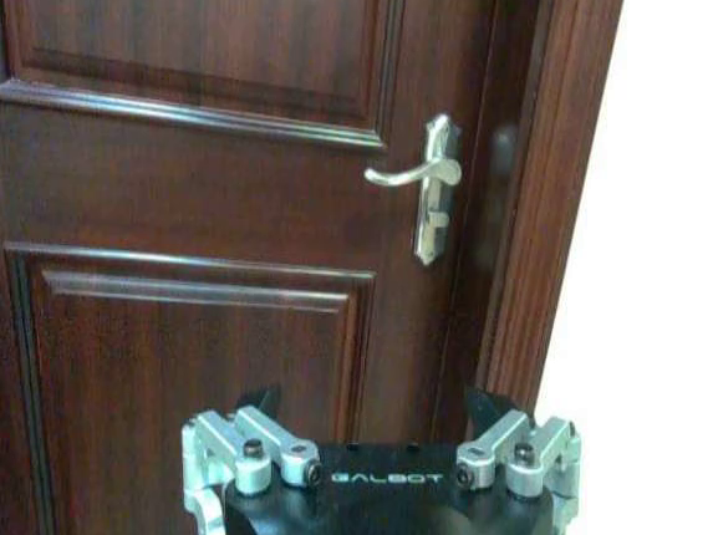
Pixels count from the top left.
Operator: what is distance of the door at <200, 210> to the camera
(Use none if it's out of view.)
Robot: Roughly 0.52 m from the viewpoint.
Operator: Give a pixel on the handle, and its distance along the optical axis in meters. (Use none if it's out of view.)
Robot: <429, 184>, 0.54 m
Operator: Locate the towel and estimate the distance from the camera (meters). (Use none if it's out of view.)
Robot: none
